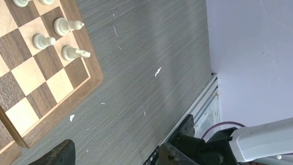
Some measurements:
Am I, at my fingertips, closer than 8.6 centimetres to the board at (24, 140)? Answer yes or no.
No
